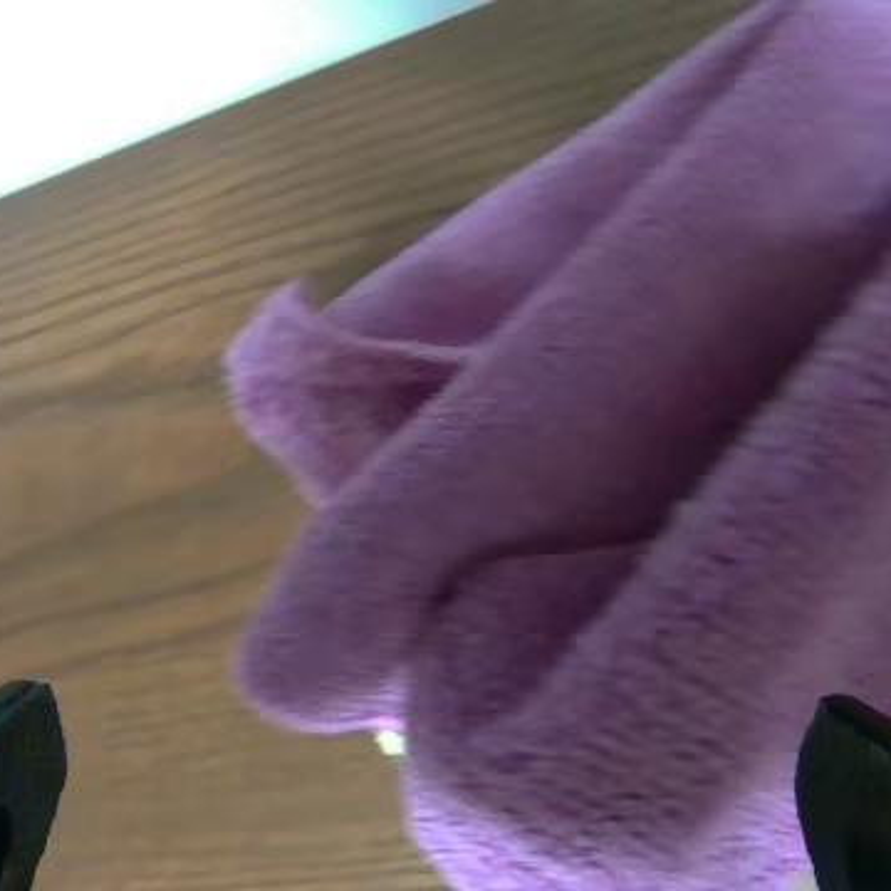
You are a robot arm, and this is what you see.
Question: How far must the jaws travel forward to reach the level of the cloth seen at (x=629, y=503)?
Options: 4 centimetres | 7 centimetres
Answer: 4 centimetres

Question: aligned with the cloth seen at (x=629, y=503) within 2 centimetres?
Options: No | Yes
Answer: No

